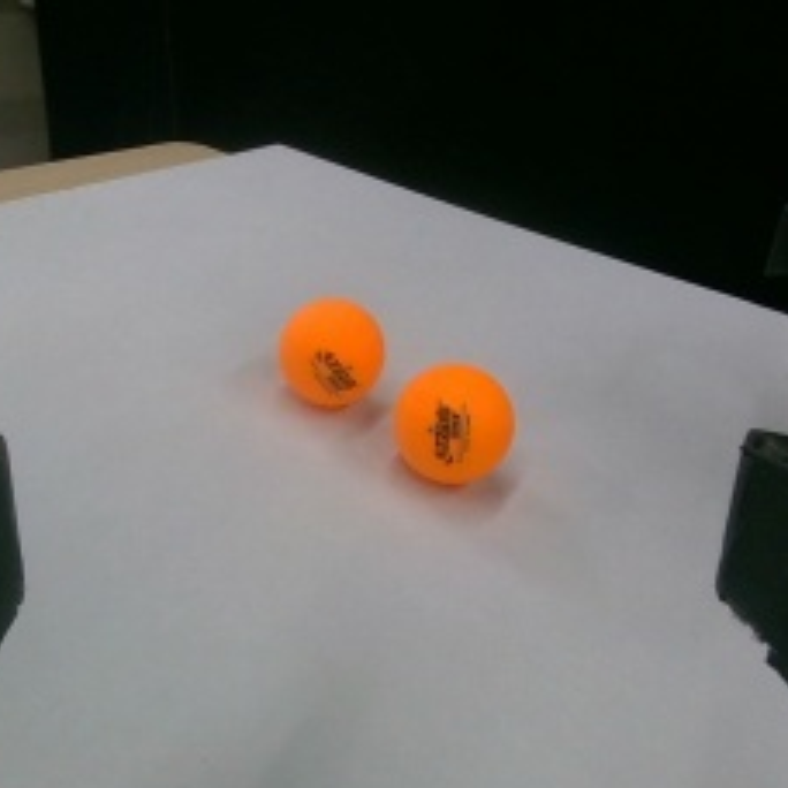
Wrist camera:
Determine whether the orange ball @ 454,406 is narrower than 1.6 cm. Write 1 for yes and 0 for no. 0
